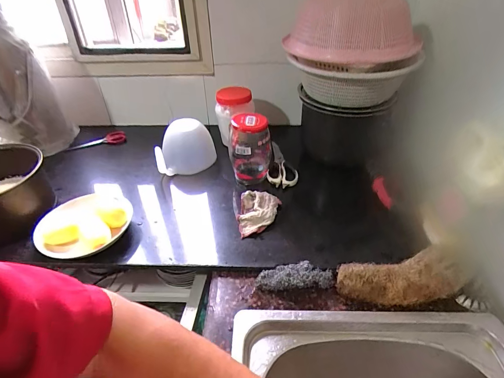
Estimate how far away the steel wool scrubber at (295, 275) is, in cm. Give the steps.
Opposite edges: (256, 278), (335, 274)
Actual size ≈ 14.1 cm
Apparent size = √((335 - 256)² + (278 - 274)²) = 79 px
Focal length ≈ 320 px
Distance = focal length · actual size / apparent size = 320 · 14.1 / 79 = 57.1 cm
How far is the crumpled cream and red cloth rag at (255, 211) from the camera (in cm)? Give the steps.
Opposite edges: (248, 190), (248, 236)
Actual size ≈ 9.8 cm
Apparent size = 236 - 190 = 46 px
Distance = focal length · actual size / apparent size = 320 · 9.8 / 46 = 68.2 cm
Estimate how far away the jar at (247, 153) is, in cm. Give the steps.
Opposite edges: (250, 112), (250, 184)
Actual size ≈ 16.9 cm
Apparent size = 184 - 112 = 72 px
Distance = focal length · actual size / apparent size = 320 · 16.9 / 72 = 75.1 cm
